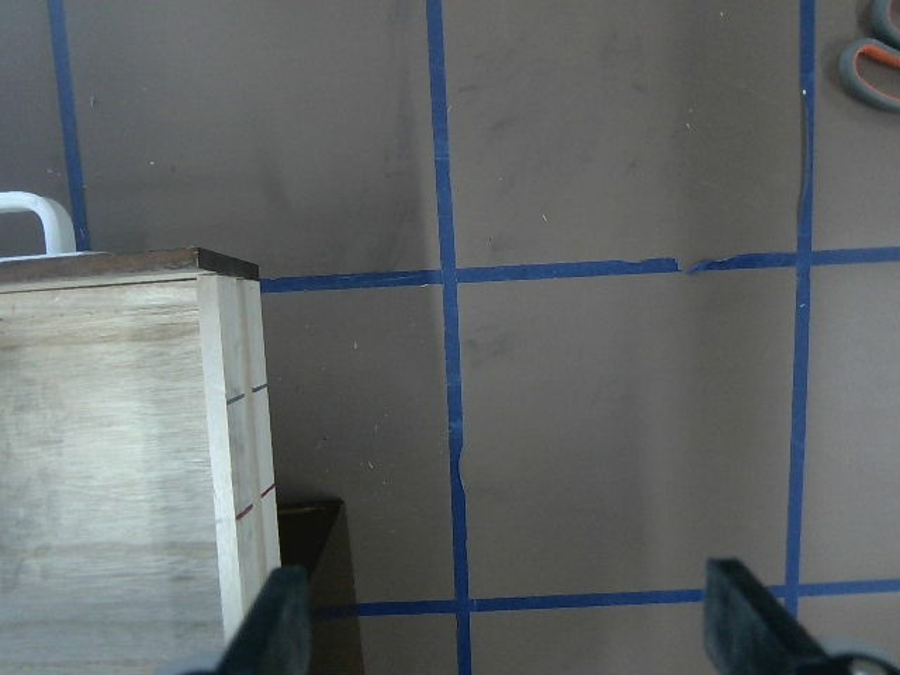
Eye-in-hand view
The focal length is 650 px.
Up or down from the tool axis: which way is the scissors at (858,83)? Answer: up
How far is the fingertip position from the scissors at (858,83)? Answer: 16.2 inches
